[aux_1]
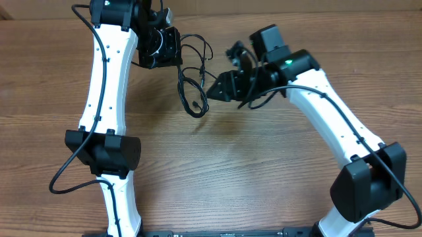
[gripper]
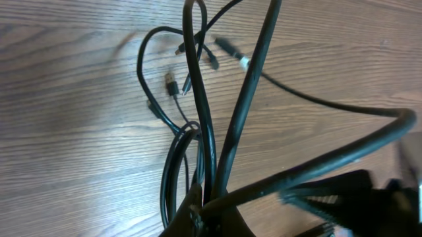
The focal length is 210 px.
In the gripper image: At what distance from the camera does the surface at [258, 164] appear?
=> 43.4cm.
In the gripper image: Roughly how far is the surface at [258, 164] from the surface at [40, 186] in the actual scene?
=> 35.5cm.
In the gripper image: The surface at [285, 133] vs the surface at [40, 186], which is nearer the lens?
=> The surface at [40, 186].
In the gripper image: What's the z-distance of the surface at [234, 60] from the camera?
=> 34.3cm.
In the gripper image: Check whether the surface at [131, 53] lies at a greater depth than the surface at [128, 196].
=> No.
